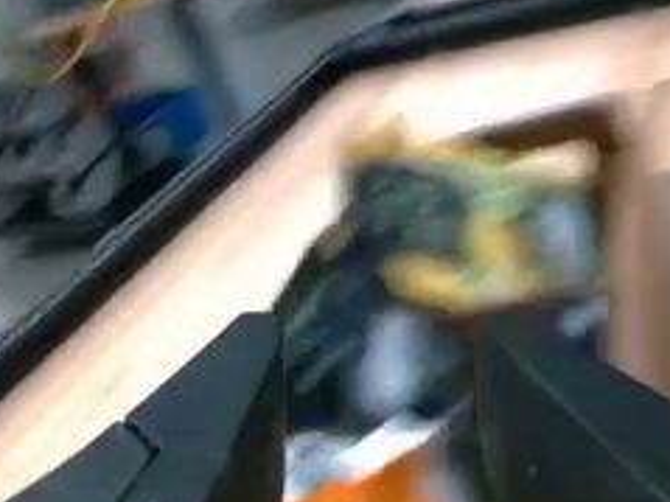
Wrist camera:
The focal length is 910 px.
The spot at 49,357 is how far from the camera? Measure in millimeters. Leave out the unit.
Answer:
440
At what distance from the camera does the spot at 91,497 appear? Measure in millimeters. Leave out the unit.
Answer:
64
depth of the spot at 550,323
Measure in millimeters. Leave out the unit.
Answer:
234
